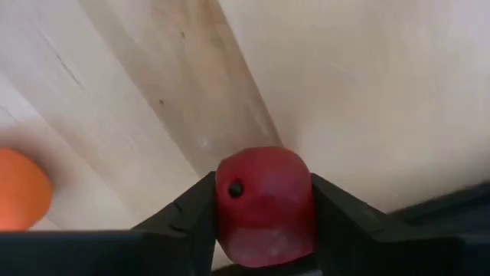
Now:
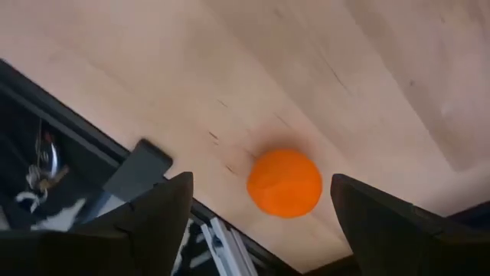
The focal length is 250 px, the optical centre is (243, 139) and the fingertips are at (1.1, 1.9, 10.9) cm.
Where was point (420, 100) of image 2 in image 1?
[173, 124]
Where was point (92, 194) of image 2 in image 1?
out of view
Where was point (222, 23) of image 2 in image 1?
out of view
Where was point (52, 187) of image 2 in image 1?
out of view
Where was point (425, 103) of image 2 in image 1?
[179, 128]
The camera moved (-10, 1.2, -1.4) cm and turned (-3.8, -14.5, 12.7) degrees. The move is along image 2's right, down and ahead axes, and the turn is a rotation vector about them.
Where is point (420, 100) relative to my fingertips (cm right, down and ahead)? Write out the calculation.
Same point in image 1: (173, 124)
Lens distortion: small
Corrected for the turn = (173, 124) rotated by (3.8, 14.5, -12.7) degrees = (234, 117)
Disparity in x = 234 - 420 = -186 px
Pixels from centre = 234 - 243 = -9 px
Depth = (focal length * move right - pixels from centre * move ahead) / disparity = (250 * (-10) - (-9) * (-1.4)) / (-186) = (-2500 - 12.6) / (-186) = -2512.6 / (-186) = 13.5 cm
Right of the camera = (x - centre x) * depth / focal length = (420 - 243) * 13.5 / 250 = 9.6 cm
Down from the camera = (y - centre y) * depth / focal length = (100 - 139) * 13.5 / 250 = -2.1 cm
Offset = (right, down, depth) - fingertips = (9.6, -2.1, 13.5) - (1.1, 1.9, 10.9) = (8.5, -4.0, 2.6) cm
Between the fingers? no
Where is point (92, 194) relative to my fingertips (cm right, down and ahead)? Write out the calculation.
Same point in image 1: out of view, so can't triangulate
Depth ~ 18.1 cm
Right of the camera ~ -11.1 cm
Down from the camera ~ 4.0 cm
Offset = (right, down, depth) - fingertips = (-11.1, 4.0, 18.1) - (1.1, 1.9, 10.9) = (-12.2, 2.1, 7.2) cm
Between the fingers? no
